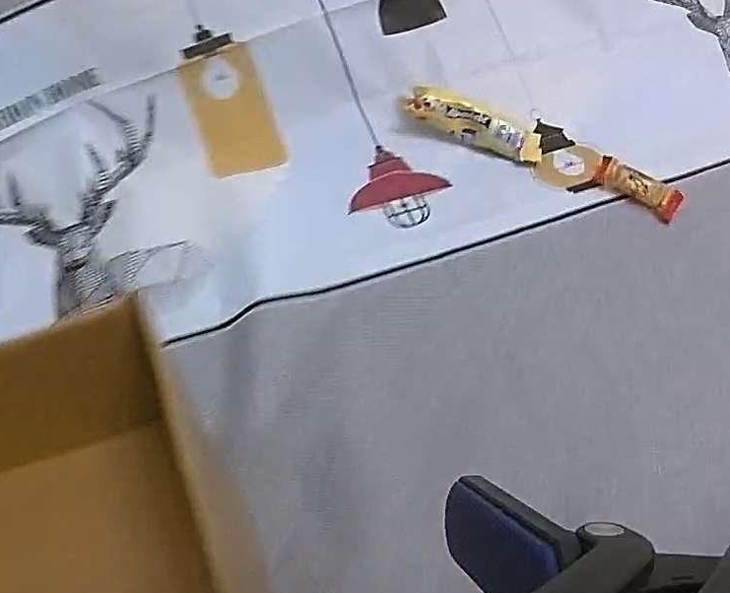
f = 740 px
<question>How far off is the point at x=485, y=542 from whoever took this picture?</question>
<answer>Depth: 12.6 cm.</answer>
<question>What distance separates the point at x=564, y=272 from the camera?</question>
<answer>Looks like 48.1 cm.</answer>
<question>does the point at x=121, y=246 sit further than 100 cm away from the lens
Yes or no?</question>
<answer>No.</answer>
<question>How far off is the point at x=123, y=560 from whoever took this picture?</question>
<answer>Around 34.9 cm.</answer>
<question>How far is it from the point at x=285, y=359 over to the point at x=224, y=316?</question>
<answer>About 5.7 cm apart.</answer>
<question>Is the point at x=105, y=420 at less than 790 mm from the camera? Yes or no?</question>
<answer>Yes.</answer>
